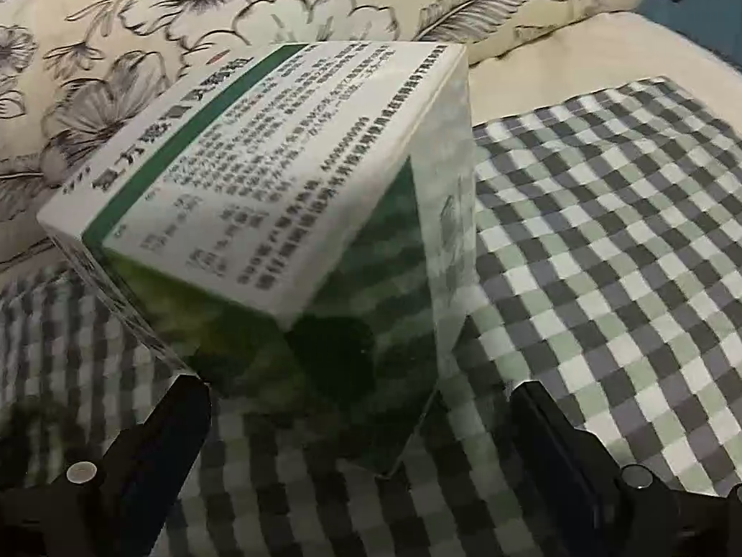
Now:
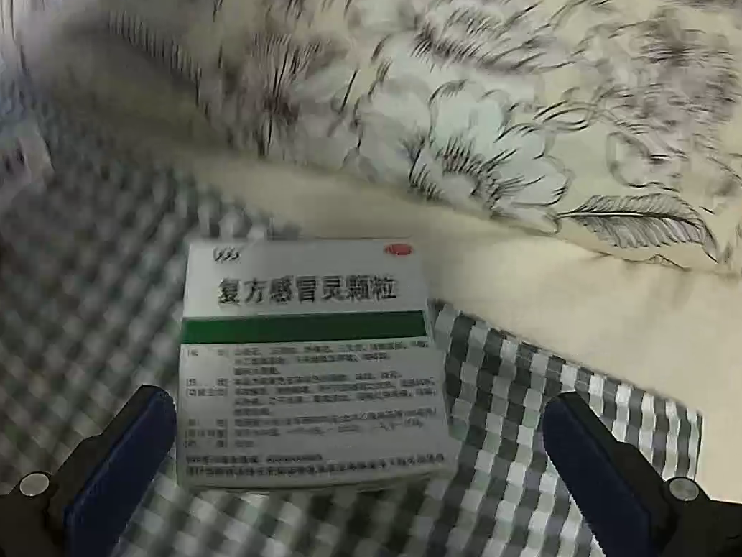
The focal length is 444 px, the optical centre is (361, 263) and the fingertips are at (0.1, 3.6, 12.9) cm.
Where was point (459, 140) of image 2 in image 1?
[280, 39]
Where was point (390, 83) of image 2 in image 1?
[193, 43]
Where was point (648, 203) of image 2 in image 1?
out of view
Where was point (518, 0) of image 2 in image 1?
out of view
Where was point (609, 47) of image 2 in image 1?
out of view
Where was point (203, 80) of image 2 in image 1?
[42, 163]
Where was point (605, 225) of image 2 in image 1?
[453, 27]
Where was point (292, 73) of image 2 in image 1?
[111, 98]
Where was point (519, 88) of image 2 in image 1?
out of view
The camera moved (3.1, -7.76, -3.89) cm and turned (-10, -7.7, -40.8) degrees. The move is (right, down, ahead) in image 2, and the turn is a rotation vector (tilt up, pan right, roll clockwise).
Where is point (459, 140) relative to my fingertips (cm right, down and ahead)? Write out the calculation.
Match in image 1: (280, 39)
Lens distortion: too large to triangulate
Depth ≈ 23.4 cm
Right of the camera ≈ 5.4 cm
Down from the camera ≈ -6.8 cm
From the fingertips = (right, down, depth) - fingertips = (5.4, -6.8, 23.4) - (0.1, 3.6, 12.9) = (5.3, -10.4, 10.5) cm
Between the fingers? no
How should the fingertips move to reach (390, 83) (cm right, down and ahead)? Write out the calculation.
Match in image 1: (193, 43)
Lens distortion: too large to triangulate
Depth ≈ 22.9 cm
Right of the camera ≈ 1.6 cm
Down from the camera ≈ -9.9 cm
From the fingertips = (right, down, depth) - fingertips = (1.6, -9.9, 22.9) - (0.1, 3.6, 12.9) = (1.5, -13.5, 10.0) cm
Between the fingers? no
